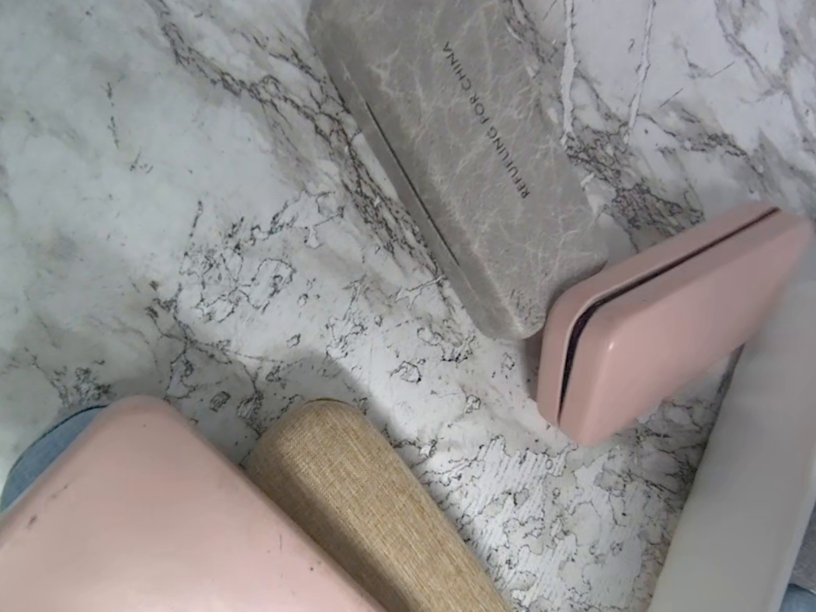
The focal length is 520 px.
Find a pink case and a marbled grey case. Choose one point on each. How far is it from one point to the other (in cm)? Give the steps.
Pink case: at (140, 554), depth: about 14.6 cm
Marbled grey case: at (420, 52), depth: about 20.4 cm
Difference in the image plane: about 18.8 cm
Depth difference = 20.4 - 14.6 = 5.8 cm
Total distance = sqrt(difference in the image plane^2 + depth difference^2) = sqrt(18.8^2 + 5.8^2) = 19.7 cm
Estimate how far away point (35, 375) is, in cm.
19.4
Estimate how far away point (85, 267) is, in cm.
19.8
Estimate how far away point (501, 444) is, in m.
0.268
